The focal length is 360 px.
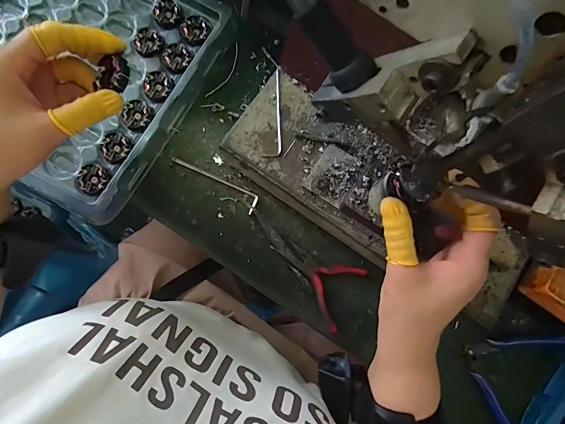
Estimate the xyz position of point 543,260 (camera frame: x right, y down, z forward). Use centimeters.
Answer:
(15.1, 2.8, 21.2)

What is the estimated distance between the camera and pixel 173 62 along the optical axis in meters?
0.383

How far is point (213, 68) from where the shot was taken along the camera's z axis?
39.6cm

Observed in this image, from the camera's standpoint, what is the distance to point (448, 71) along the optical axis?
0.159m

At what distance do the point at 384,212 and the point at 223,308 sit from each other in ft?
1.087

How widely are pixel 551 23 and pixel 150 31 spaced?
1.227 ft

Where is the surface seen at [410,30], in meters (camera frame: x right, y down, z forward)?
(0.060, -0.085, 0.170)

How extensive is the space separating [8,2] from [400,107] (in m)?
0.462

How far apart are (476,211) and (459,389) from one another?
0.205 metres

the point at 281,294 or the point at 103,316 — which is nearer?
the point at 103,316

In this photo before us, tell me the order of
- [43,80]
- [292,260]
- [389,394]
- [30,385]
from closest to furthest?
1. [30,385]
2. [43,80]
3. [389,394]
4. [292,260]

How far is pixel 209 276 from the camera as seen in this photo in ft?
1.762

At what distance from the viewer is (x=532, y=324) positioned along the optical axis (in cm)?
37.2

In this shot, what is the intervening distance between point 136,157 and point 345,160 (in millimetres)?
207

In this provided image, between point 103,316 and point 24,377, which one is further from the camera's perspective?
point 103,316

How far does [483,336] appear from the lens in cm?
36.3

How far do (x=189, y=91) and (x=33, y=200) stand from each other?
0.395 m

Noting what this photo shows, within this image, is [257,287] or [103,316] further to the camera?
[257,287]

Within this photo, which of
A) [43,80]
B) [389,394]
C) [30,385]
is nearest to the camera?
[30,385]

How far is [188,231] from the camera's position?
14.37 inches

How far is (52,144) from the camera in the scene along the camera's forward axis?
0.239 metres

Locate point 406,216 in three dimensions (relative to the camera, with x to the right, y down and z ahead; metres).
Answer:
(0.086, 0.003, 0.251)

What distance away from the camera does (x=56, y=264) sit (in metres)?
0.692
